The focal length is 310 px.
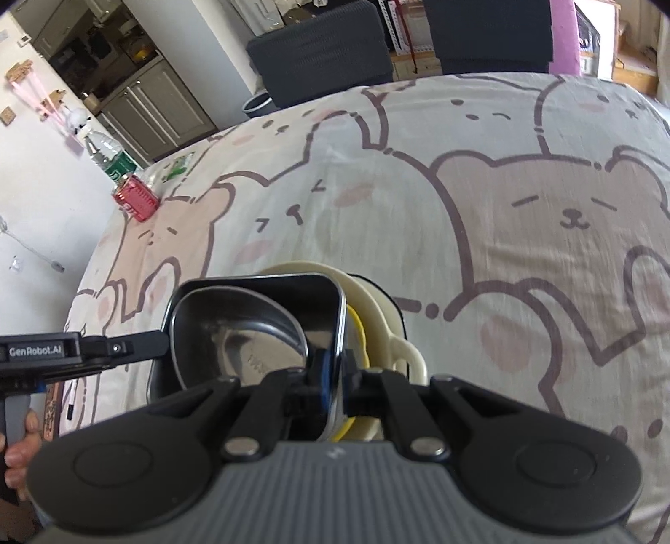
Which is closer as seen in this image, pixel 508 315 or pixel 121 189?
pixel 508 315

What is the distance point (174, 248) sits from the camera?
0.45 meters

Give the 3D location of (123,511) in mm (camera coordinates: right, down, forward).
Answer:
(-35, 38, 30)

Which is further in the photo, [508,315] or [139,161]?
[139,161]

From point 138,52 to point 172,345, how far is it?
2.56 metres

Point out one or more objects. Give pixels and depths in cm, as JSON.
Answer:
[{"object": "bear-print cloth", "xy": [525, 209], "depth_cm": 28.2}, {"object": "plastic bottle", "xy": [110, 156], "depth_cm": 49.9}]

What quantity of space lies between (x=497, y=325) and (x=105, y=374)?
532 millimetres

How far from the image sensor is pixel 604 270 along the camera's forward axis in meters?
0.22

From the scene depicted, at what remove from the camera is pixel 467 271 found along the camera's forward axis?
27.4 cm

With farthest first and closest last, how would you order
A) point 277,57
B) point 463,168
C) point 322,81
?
point 322,81 → point 277,57 → point 463,168

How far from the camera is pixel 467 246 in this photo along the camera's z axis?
28.7 centimetres

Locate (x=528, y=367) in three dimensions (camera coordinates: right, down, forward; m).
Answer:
(0.158, 0.077, 0.212)

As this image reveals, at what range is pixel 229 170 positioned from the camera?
0.51m

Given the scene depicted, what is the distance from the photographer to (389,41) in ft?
5.07

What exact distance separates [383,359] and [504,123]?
367mm

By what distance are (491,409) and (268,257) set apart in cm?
32.7

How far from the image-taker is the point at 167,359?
0.18 m

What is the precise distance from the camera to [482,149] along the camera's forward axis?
0.34m
